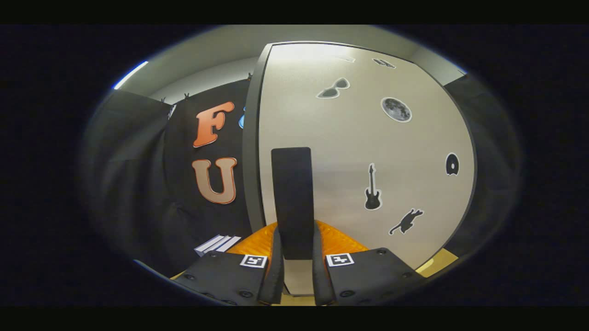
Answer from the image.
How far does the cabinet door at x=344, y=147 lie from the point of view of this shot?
147 mm
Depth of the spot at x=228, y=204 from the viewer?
721 mm
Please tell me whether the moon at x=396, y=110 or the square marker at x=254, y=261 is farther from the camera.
the moon
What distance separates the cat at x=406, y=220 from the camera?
142 mm
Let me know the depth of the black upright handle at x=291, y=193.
111 mm
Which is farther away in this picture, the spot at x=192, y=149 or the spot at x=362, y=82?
the spot at x=192, y=149
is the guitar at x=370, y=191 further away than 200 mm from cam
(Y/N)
N
